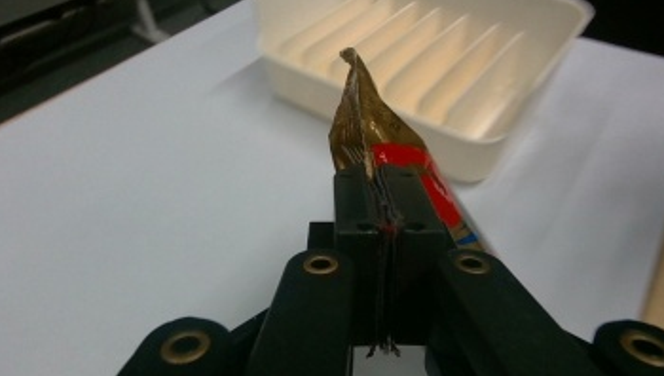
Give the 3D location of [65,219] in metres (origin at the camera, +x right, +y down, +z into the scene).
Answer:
(-0.196, 0.023, 0.302)

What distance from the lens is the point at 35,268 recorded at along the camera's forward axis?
0.900ft

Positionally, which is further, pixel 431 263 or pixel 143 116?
pixel 143 116

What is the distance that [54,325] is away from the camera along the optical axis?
0.810 feet

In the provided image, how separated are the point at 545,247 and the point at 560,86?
0.190 m

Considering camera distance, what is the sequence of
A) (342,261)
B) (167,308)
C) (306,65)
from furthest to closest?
(306,65) → (167,308) → (342,261)

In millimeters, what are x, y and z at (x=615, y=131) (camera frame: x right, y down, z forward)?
(235, -46, 337)

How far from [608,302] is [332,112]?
230 millimetres

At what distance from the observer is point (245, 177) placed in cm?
32.2

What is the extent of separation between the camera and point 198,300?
0.254 m

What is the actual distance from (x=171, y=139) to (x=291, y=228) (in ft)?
0.484

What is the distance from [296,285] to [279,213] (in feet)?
0.762

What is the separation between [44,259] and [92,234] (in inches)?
1.27

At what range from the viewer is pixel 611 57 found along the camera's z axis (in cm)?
40.7

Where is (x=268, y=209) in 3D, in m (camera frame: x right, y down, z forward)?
(-0.046, 0.016, 0.299)

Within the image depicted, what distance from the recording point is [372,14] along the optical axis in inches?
14.56

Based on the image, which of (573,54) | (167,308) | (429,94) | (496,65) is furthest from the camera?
(573,54)

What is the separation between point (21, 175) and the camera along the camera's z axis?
13.15 inches

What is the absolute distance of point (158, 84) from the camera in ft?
1.351

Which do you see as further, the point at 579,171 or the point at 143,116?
the point at 143,116

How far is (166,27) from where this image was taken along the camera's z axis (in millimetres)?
1862

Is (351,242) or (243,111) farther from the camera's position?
(243,111)

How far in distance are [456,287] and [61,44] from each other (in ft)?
7.246
